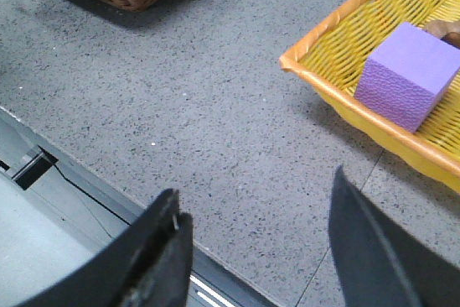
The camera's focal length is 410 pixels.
**Camera view: the purple sponge block located at (409, 72) left or right of the gripper?
A. left B. right**
B.

**Along the tool's pointing axis, how far past the tip is the purple sponge block located at (409, 72)?
A. 125.6 centimetres B. 38.4 centimetres C. 21.2 centimetres D. 69.4 centimetres**
C.

